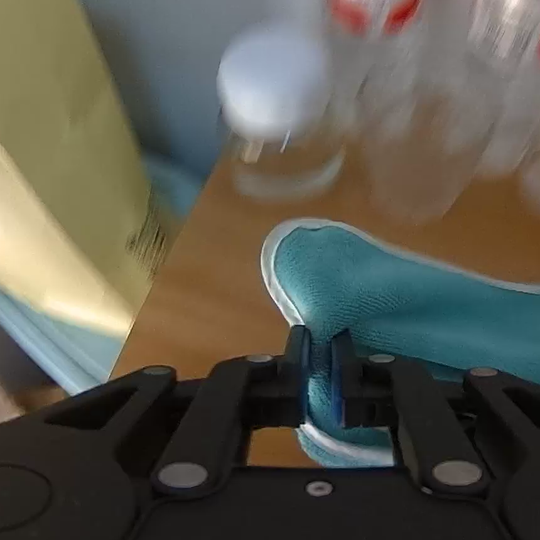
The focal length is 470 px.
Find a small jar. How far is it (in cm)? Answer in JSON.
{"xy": [274, 77], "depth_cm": 22.7}
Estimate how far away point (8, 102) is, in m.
0.190
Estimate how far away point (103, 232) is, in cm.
27.4
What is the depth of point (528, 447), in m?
0.060
